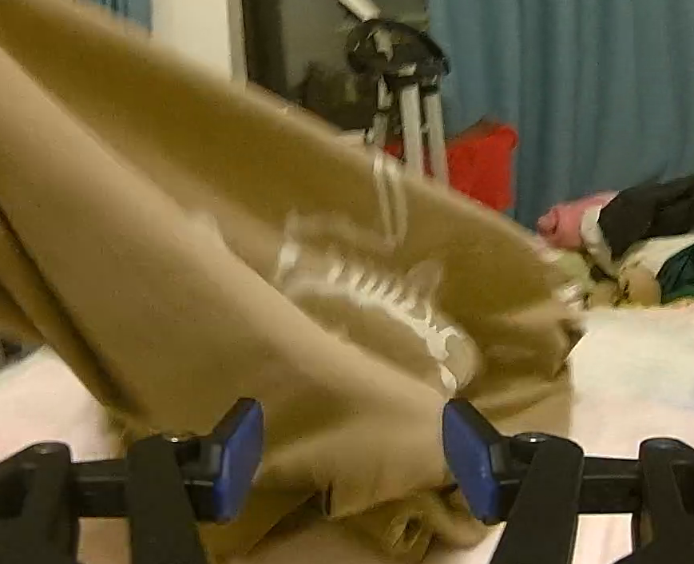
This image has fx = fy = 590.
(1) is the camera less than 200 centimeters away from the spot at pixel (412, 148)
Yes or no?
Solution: Yes.
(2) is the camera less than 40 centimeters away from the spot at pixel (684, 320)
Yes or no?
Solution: No.
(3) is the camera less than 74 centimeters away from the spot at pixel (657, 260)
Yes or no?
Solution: No.
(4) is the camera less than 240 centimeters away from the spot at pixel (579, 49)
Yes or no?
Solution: Yes.
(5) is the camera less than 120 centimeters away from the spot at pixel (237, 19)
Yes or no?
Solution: No.
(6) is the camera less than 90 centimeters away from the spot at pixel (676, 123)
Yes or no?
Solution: No.
